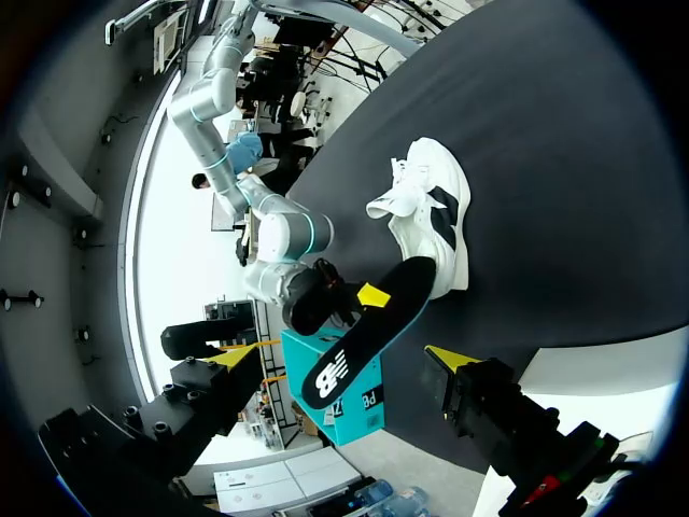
Which one is less deep in the scene, pixel column 181, row 262 or pixel column 504, row 357? Format: JSON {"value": "pixel column 504, row 357"}
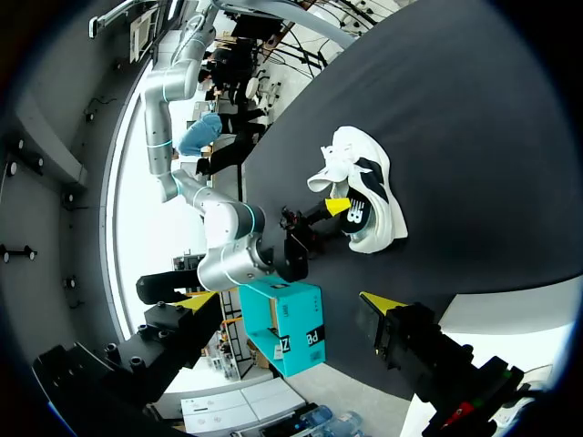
Which one is less deep in the scene, pixel column 302, row 288 or pixel column 141, row 187? Format: JSON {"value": "pixel column 302, row 288"}
